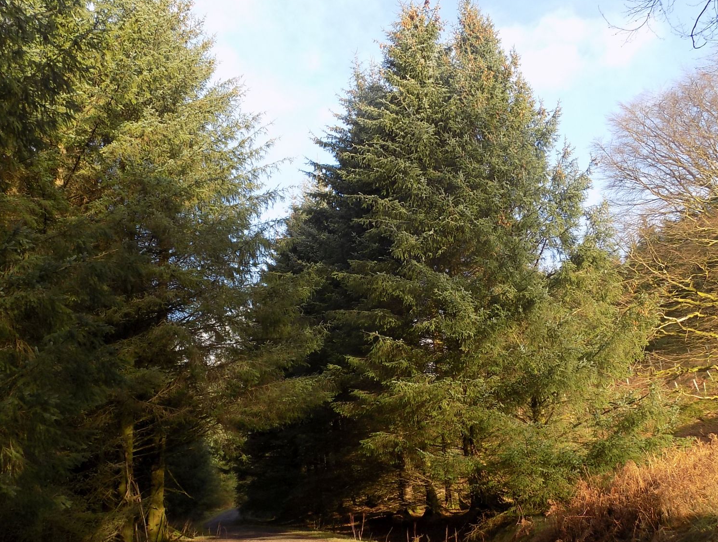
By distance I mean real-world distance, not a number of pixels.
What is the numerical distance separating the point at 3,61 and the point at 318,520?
1694cm

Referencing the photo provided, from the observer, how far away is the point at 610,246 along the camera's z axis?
39.7ft

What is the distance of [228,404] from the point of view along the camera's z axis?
10235 mm

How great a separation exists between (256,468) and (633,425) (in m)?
15.2

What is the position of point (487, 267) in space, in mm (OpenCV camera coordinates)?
(2815, -70, 11597)

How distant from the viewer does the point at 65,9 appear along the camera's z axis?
620 cm

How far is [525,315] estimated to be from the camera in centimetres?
1110

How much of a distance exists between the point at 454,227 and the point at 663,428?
18.6ft

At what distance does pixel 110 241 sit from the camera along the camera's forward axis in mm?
8908

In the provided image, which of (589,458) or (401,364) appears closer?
(589,458)

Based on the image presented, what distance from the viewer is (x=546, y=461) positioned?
29.9 feet

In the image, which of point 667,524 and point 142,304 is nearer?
point 667,524

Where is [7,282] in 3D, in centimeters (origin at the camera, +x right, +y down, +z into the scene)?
(-330, 11, 491)

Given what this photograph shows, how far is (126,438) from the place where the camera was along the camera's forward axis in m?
9.64

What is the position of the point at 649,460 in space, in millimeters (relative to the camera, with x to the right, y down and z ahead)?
(4536, 2958, 8306)

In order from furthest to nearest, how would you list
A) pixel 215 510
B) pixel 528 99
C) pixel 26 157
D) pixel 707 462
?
pixel 215 510, pixel 528 99, pixel 707 462, pixel 26 157

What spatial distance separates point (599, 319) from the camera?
11507 millimetres

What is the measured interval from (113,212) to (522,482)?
812 cm

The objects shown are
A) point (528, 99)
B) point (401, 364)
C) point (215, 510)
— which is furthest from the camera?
point (215, 510)

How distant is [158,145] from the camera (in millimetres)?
10439

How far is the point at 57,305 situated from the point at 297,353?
6.27m

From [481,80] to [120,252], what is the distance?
10.0 m
